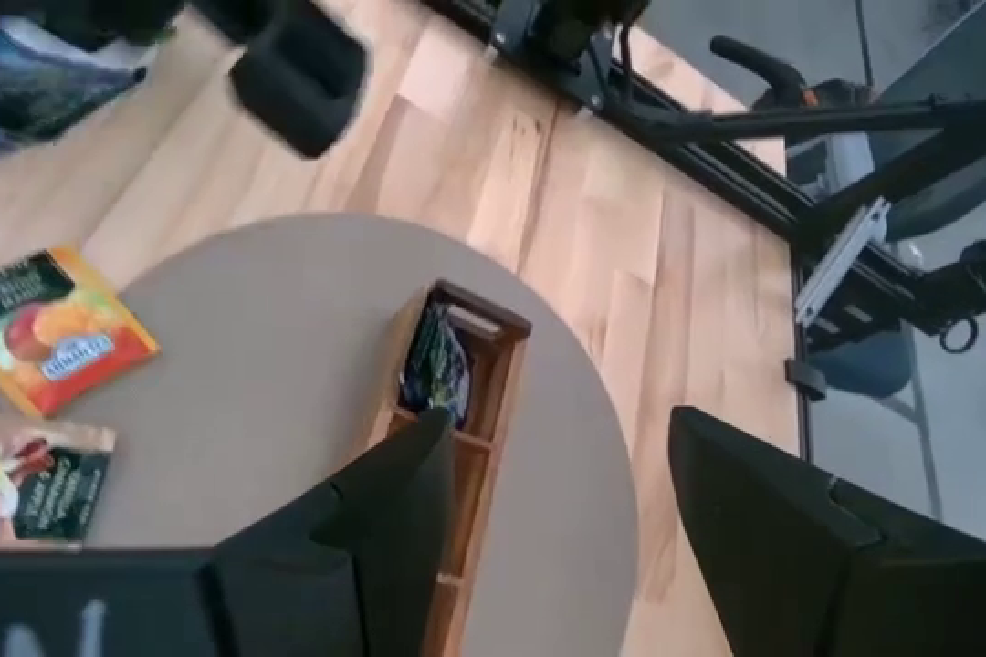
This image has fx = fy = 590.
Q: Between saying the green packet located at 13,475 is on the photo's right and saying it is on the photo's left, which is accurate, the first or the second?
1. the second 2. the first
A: 1
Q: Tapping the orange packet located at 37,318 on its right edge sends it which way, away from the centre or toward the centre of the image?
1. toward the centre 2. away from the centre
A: 2
